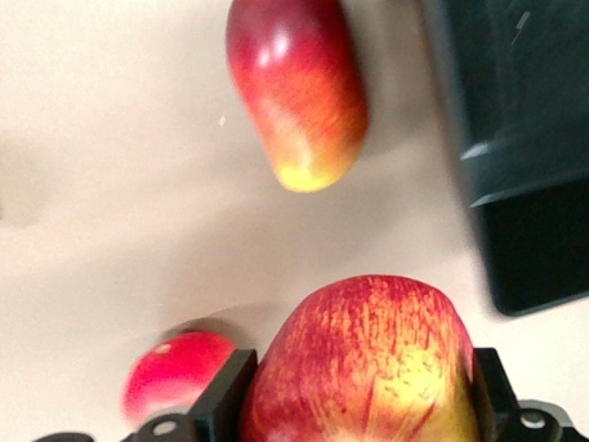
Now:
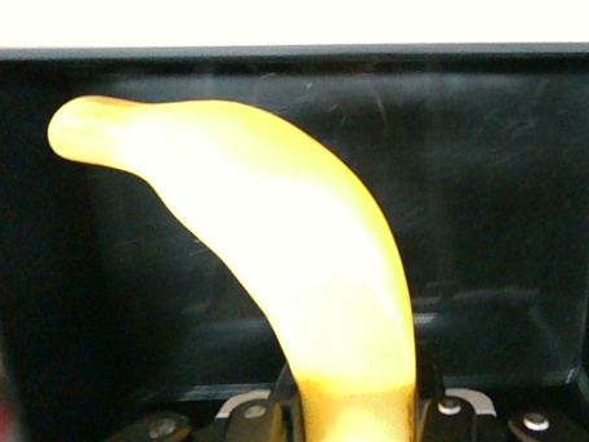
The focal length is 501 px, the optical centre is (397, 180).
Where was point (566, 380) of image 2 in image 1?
out of view
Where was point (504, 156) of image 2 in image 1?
out of view
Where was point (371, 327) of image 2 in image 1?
out of view
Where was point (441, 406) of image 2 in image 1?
on the gripper
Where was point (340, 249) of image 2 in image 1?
out of view
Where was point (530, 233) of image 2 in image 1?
out of view
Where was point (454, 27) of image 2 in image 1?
out of view
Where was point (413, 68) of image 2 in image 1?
out of view
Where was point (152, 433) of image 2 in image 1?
on the gripper
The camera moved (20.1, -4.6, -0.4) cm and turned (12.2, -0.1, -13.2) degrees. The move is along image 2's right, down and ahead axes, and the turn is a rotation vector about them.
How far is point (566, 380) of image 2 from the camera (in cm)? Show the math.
Same point in image 1: out of view, so can't triangulate
Depth ≈ 34.0 cm
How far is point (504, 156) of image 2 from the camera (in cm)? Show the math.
Same point in image 1: out of view, so can't triangulate
Depth ≈ 29.7 cm
